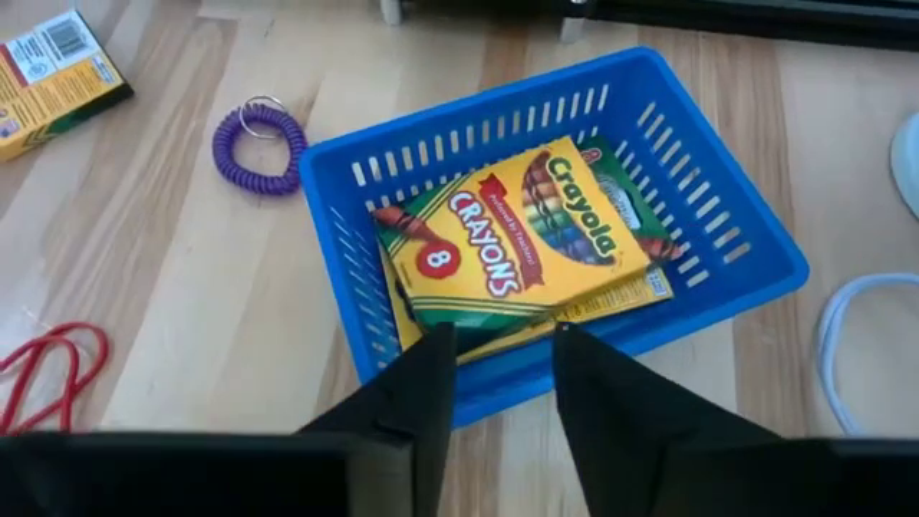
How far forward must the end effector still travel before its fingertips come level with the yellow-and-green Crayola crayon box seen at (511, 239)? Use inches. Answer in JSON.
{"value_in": 3.5}
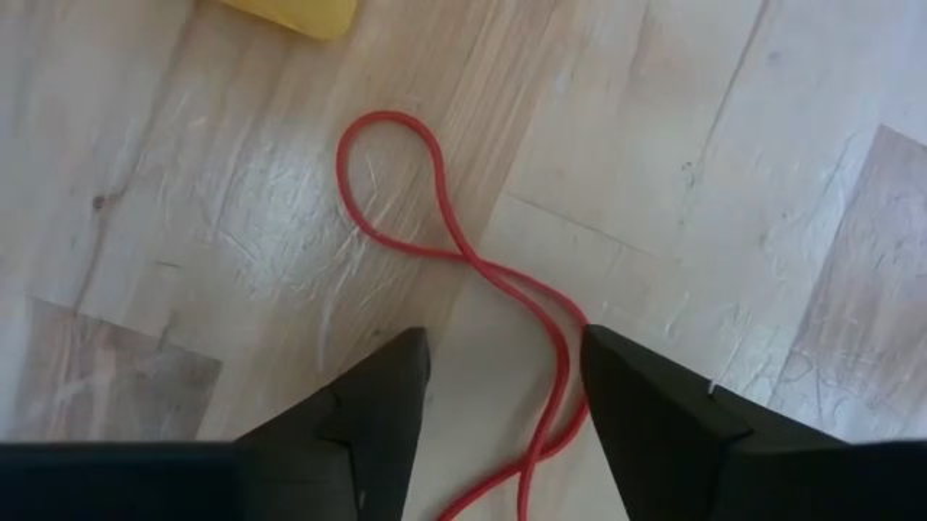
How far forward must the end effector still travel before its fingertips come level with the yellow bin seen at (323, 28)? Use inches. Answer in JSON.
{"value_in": 0.3}
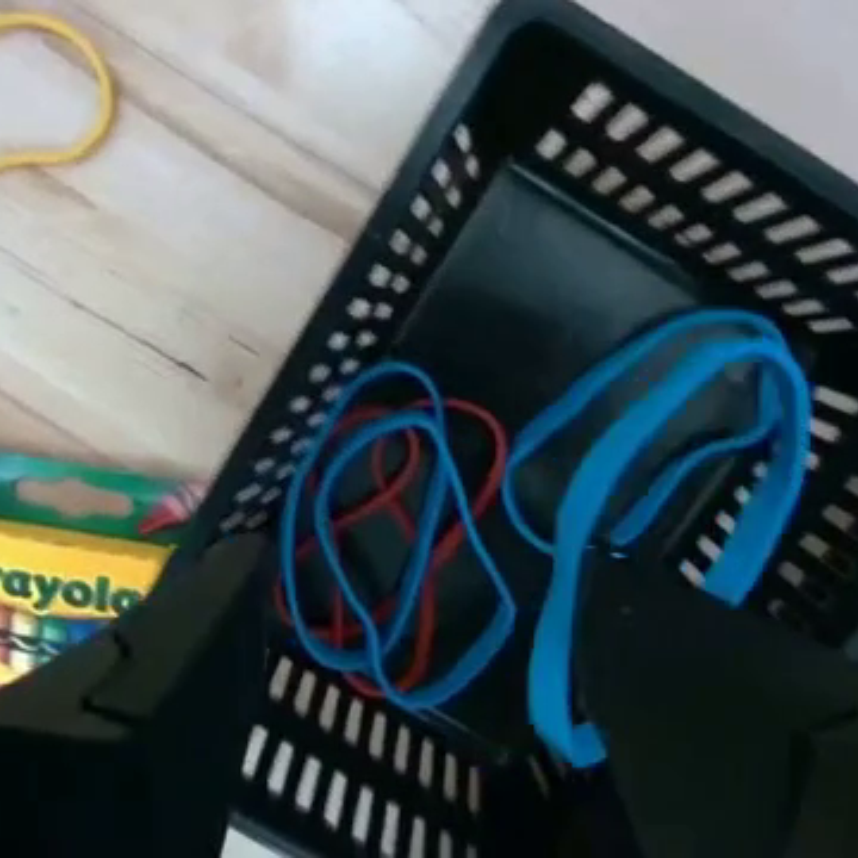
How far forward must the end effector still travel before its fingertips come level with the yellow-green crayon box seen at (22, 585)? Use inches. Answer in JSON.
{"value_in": 2.8}
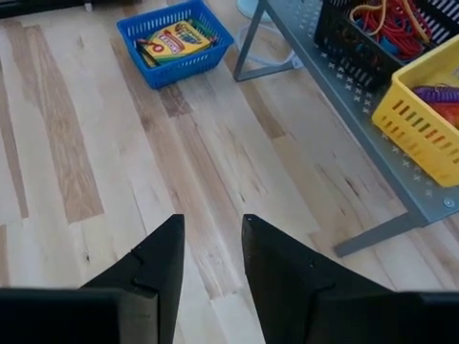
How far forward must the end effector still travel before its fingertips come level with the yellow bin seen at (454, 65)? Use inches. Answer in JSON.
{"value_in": 10.0}
